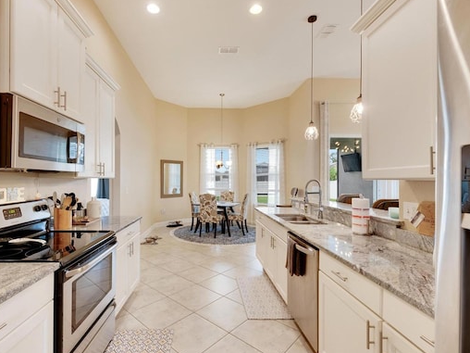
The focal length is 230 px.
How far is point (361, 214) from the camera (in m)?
1.977
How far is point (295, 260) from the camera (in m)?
2.035
